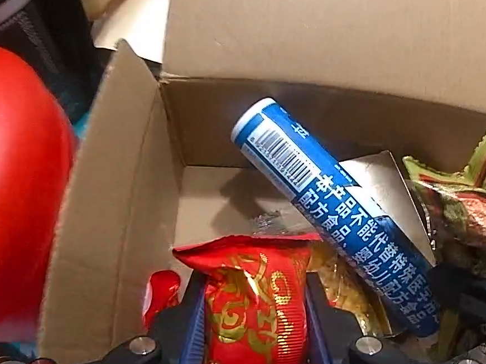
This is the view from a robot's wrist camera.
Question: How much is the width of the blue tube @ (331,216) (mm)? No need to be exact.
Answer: 27 millimeters

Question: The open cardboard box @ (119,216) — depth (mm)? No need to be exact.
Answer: 120 millimeters

